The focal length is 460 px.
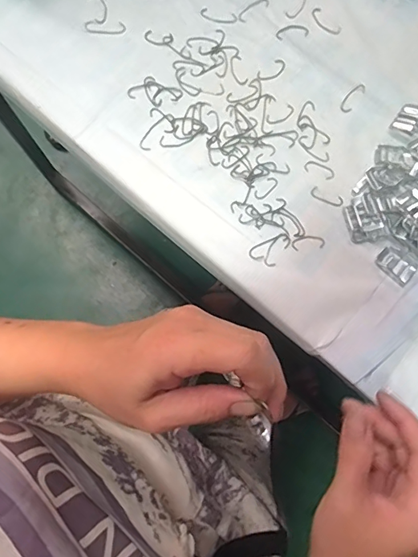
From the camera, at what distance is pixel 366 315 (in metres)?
0.437

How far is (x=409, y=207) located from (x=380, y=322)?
113 mm

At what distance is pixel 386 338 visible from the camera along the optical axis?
0.434 m

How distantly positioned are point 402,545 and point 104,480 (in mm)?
179

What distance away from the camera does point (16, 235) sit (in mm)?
1278

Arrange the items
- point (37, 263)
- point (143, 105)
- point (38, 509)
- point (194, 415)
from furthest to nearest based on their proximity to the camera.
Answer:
point (37, 263)
point (143, 105)
point (194, 415)
point (38, 509)

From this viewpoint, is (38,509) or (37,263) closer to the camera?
(38,509)

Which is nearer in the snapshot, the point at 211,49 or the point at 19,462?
the point at 19,462

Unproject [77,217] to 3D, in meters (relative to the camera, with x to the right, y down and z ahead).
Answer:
(-0.363, -0.170, 1.253)

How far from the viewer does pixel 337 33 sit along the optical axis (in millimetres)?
492

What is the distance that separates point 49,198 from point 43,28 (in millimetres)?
857

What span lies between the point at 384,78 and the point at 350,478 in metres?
0.403

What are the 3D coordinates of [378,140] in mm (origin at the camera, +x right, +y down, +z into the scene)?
(178, -145, 469)

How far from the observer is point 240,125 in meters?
0.471

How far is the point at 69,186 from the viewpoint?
117.9 cm

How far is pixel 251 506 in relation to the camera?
1.626ft

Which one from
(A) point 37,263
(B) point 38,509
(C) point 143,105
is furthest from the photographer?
(A) point 37,263

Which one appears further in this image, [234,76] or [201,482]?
[234,76]

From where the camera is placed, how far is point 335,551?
28.1 centimetres

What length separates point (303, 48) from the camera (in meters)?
0.485

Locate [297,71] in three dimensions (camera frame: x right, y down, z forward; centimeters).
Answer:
(9.6, -22.5, 48.1)

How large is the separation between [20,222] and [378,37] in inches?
42.25

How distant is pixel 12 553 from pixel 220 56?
1.533ft
